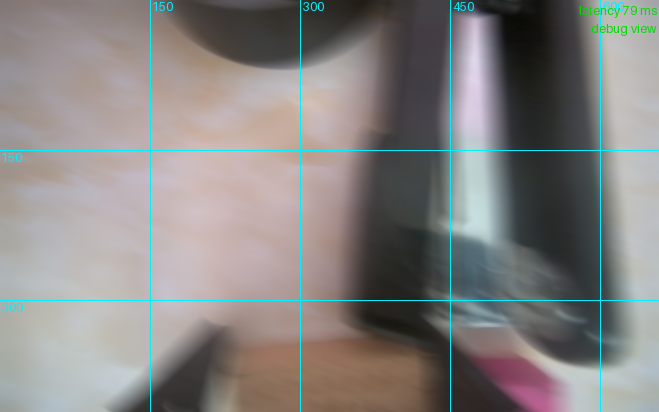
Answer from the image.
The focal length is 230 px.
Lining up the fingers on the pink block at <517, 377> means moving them 7.2cm right and 0.3cm down.
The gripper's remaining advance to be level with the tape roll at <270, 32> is 3.3cm.
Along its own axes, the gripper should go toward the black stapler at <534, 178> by 6.3cm right and 6.4cm up.
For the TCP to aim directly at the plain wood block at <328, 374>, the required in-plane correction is 0.2cm right and 0.1cm down.
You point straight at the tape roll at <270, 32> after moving 1.8cm left and 10.2cm up.
